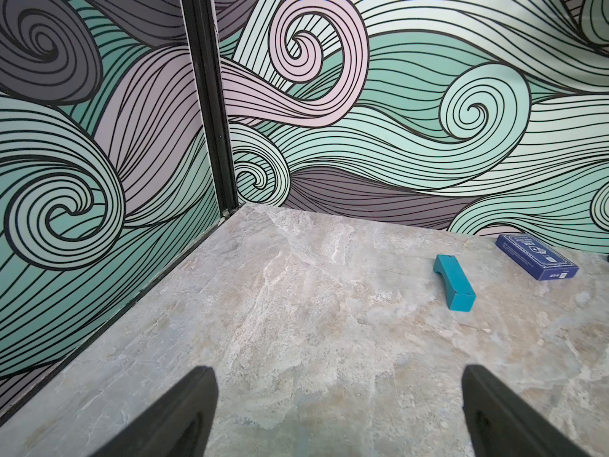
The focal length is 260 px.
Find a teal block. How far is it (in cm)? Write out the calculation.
Pixel: (453, 283)
Edge pixels: (443, 254), (466, 311)
Apparent span = √((466 − 443)² + (311 − 254)²) = 61 px
Actual span ≈ 7.5 cm
Depth = focal length × actual span ÷ apparent span = 260 × 7.5 ÷ 61 = 32.0 cm
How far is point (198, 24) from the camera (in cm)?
38.1
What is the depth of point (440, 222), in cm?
49.4
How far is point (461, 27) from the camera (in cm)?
36.6
